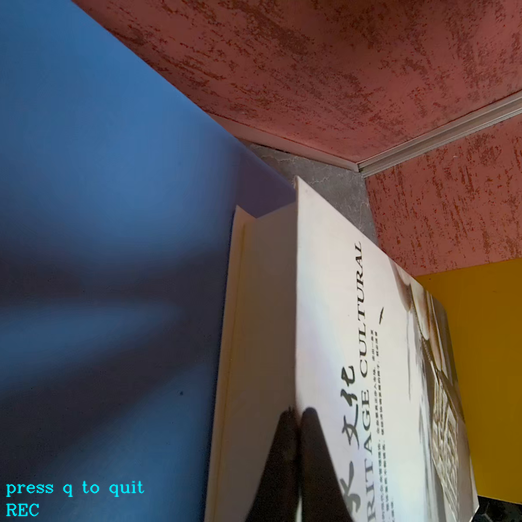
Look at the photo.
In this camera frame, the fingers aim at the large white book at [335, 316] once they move up.
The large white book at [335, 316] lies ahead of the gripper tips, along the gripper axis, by 4 centimeters.
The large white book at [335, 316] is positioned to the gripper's right.
